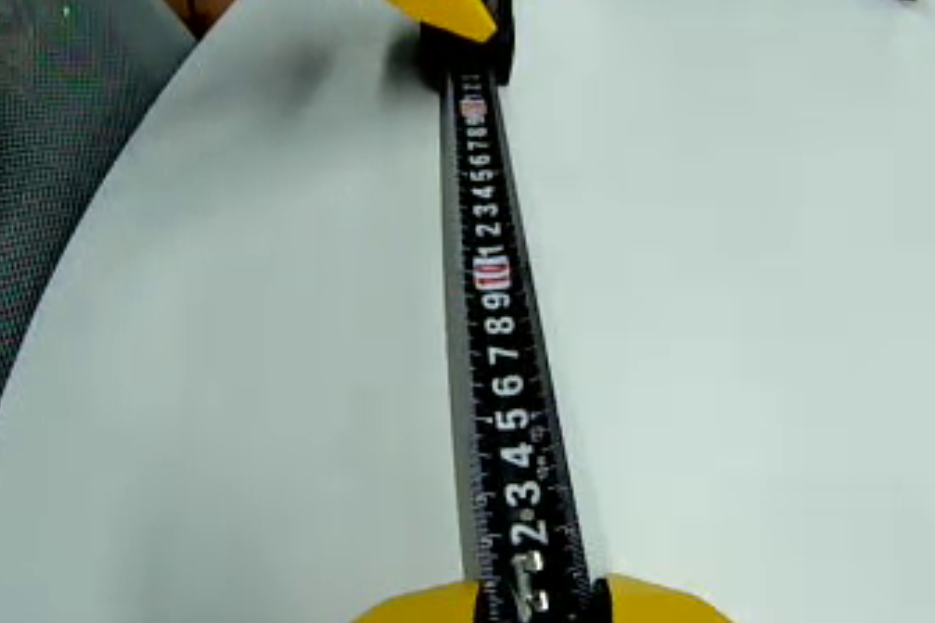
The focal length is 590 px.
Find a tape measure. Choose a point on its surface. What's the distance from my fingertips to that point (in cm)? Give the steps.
Where the fingertips would meet: pixel (559, 561), depth ≈ 12.5 cm
Tape measure: pixel (532, 577), depth ≈ 11.1 cm
Forward = object depth − fingertip depth = 11.1 − 12.5 = -1.4 cm
Right of the fingertips ≈ -0.6 cm
Down from the fingertips ≈ -0.4 cm
Straight-line distance = √(forward² + right² + down²) = √((-1.4)² + (-0.6)² + (-0.4)²) = 1.6 cm
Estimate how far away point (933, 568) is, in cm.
12.2
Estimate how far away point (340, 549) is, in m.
0.132
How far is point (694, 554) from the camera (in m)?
0.131
